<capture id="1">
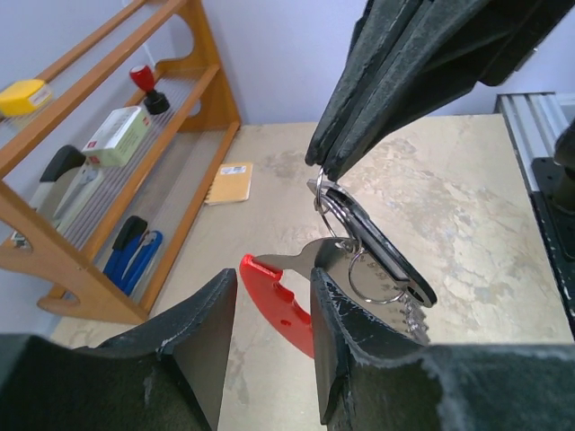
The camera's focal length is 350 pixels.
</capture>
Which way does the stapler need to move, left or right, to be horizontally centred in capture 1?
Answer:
right
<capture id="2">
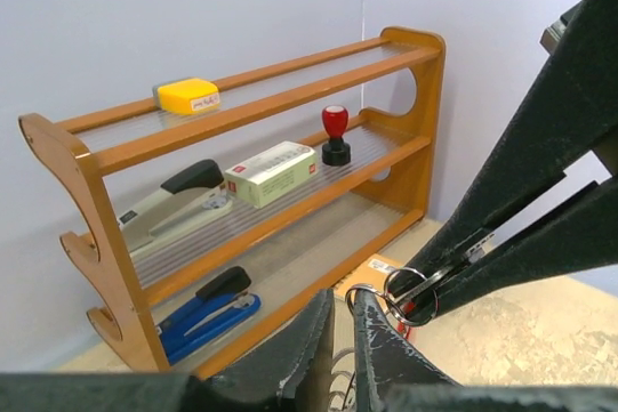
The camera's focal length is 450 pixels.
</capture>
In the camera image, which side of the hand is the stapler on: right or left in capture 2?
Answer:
left
